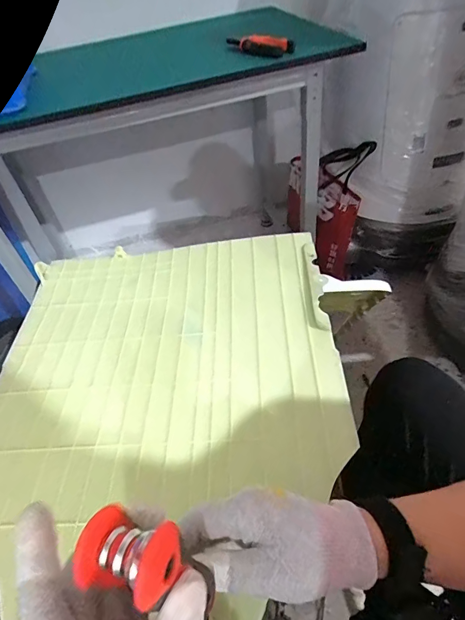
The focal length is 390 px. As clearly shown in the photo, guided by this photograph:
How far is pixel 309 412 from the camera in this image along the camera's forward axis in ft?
1.259

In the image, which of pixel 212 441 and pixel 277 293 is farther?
pixel 277 293

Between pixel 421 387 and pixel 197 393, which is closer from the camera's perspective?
pixel 197 393

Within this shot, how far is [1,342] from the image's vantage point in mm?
544

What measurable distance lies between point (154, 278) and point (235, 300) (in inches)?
5.07

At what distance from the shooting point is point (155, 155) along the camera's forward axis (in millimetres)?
1671

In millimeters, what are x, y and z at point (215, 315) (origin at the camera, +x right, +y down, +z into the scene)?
(-21, 7, 497)

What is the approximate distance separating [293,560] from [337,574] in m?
0.029

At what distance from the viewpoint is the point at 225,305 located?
1.669 feet

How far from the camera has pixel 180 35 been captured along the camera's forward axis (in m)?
1.010

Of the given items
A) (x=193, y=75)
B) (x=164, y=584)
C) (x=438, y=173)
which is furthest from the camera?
(x=438, y=173)

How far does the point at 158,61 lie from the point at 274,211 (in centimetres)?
79.0

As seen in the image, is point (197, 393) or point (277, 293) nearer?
point (197, 393)

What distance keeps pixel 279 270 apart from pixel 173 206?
1.413 m

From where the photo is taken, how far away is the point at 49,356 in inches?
18.95

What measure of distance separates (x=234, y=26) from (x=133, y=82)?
413mm

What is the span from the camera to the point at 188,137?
157.8cm

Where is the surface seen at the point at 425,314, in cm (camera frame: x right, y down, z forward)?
(63.0, 1.6, 127.3)

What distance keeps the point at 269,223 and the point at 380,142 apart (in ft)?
2.140

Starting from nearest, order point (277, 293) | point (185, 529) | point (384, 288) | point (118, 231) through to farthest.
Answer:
point (185, 529), point (277, 293), point (384, 288), point (118, 231)

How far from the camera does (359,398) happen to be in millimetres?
1101

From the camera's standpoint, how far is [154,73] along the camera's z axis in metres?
1.135

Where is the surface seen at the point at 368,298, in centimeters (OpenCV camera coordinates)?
(29.4, -2.4, 84.1)
